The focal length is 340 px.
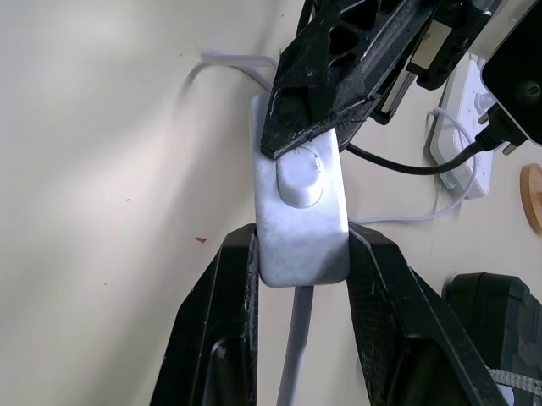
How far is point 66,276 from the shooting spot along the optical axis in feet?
0.498

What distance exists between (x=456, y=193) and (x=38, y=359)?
39.7cm

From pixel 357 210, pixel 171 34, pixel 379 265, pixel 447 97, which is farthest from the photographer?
pixel 447 97

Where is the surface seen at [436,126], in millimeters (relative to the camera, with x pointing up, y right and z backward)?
(82, 183, -357)

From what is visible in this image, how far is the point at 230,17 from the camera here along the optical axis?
23.1cm

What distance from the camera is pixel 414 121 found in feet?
1.181

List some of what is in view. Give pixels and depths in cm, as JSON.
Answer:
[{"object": "white oblong switch", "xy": [301, 204], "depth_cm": 8.7}]

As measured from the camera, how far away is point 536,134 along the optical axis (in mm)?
127

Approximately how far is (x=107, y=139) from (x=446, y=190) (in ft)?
1.162

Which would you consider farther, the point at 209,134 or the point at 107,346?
the point at 209,134

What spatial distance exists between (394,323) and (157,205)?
0.486 ft

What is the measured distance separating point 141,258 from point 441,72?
0.160 meters

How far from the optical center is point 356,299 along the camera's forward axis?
0.082 metres

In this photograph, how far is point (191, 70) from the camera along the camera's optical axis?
0.207 m

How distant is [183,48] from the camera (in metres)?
0.205

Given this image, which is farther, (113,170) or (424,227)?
(424,227)

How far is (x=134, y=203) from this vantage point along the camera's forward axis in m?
0.174

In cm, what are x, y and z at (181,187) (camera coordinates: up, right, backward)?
(0.9, -4.9, -19.2)
